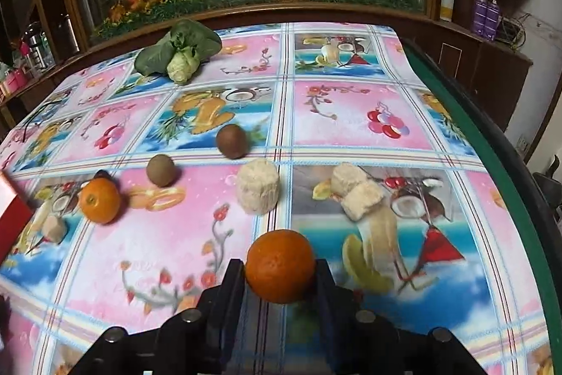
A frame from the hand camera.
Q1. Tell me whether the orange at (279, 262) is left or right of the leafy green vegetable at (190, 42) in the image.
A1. right

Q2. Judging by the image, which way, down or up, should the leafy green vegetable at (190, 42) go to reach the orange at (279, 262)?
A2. down

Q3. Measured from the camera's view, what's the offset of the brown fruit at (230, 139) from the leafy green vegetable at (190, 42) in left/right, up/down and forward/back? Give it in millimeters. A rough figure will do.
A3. right by 86 mm, then down by 177 mm, then back by 120 mm

